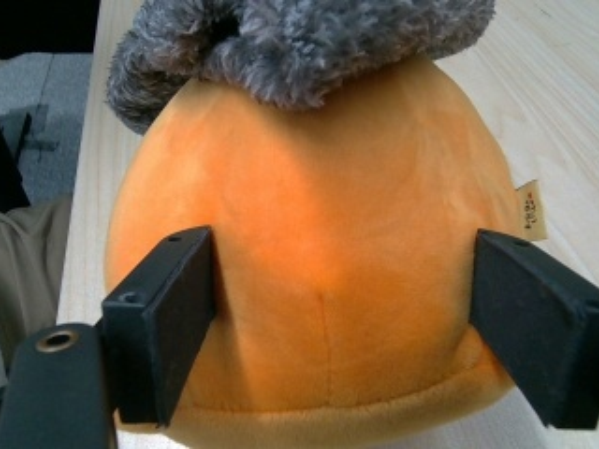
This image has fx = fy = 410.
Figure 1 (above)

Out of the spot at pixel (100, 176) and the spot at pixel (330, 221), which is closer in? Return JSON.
{"answer": "spot at pixel (330, 221)"}
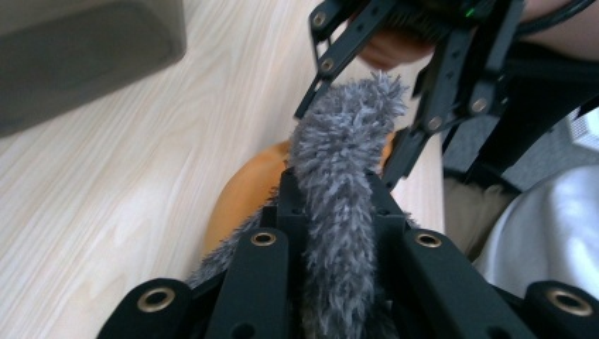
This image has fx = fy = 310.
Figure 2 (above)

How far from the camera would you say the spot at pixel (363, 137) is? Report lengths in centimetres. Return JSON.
{"answer_cm": 9.6}
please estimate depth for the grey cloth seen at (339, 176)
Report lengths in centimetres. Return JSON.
{"answer_cm": 8.4}
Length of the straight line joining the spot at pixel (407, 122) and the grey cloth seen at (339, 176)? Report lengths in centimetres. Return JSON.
{"answer_cm": 25.5}
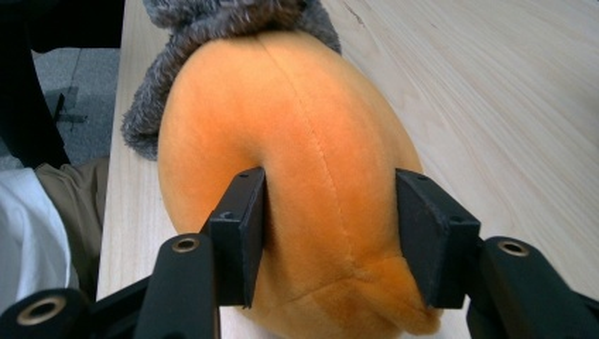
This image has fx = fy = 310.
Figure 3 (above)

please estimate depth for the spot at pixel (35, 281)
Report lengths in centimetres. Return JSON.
{"answer_cm": 23.1}
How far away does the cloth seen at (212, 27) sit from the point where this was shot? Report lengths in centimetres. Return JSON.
{"answer_cm": 10.8}
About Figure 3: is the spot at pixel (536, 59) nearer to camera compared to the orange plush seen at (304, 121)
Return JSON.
{"answer": false}
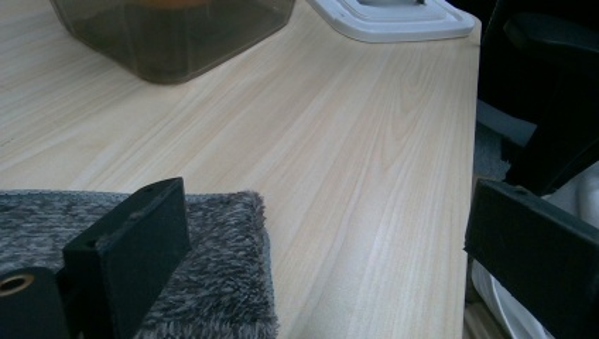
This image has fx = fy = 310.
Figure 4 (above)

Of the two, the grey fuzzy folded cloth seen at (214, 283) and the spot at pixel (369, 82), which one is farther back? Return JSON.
{"answer": "spot at pixel (369, 82)"}
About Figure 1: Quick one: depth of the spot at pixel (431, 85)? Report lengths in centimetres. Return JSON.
{"answer_cm": 9.6}
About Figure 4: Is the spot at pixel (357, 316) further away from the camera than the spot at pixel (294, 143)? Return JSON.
{"answer": false}
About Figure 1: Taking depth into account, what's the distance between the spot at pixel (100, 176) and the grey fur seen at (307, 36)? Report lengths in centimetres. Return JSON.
{"answer_cm": 17.9}
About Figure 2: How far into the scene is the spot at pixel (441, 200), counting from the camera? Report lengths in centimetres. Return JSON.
{"answer_cm": 27.6}
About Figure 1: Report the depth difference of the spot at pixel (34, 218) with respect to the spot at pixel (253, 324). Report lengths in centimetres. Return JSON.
{"answer_cm": 22.1}
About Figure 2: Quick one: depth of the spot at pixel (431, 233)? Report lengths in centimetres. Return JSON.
{"answer_cm": 7.3}
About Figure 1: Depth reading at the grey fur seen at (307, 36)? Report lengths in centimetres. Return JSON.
{"answer_cm": 7.9}
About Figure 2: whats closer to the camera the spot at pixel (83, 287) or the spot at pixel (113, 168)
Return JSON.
{"answer": "spot at pixel (83, 287)"}
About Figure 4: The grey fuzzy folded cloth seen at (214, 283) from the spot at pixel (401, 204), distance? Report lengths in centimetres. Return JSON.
{"answer_cm": 14.0}
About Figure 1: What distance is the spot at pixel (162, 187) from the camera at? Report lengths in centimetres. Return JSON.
{"answer_cm": 9.3}
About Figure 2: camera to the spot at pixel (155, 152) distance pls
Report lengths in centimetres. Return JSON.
{"answer_cm": 26.2}
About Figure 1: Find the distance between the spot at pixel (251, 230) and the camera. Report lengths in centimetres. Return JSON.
{"answer_cm": 8.7}
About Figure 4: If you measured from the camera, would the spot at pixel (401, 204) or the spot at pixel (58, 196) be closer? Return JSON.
{"answer": "spot at pixel (58, 196)"}
